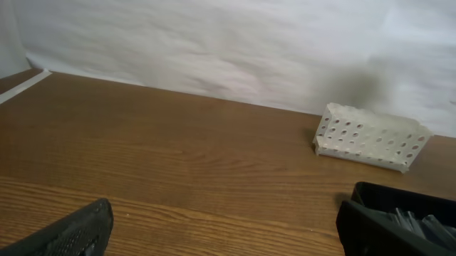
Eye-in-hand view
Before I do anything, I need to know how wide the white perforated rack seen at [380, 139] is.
About 3.9 in across.
